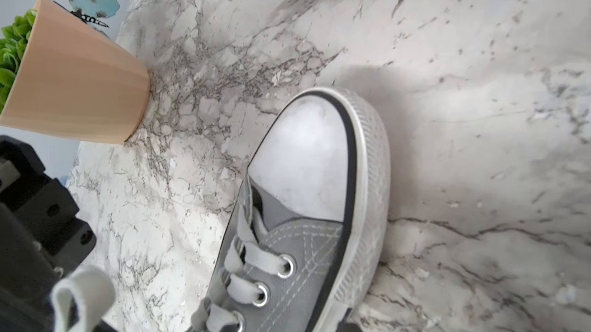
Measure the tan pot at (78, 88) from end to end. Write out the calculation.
Real size ≈ 11.8 cm
Endpoints: (64, 137), (99, 31)
Size in the image = sqrt((99 - 64)^2 + (137 - 31)^2) = 112 px
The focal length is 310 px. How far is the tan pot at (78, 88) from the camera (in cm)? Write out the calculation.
Depth = focal length * real size / size in the image = 310 * 11.8 / 112 = 32.7 cm
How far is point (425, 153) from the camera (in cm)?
14.5
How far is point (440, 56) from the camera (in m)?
0.151
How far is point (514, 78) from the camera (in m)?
0.129
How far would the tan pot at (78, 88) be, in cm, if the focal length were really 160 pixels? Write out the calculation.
Depth = focal length * real size / size in the image = 160 * 11.8 / 112 = 16.9 cm
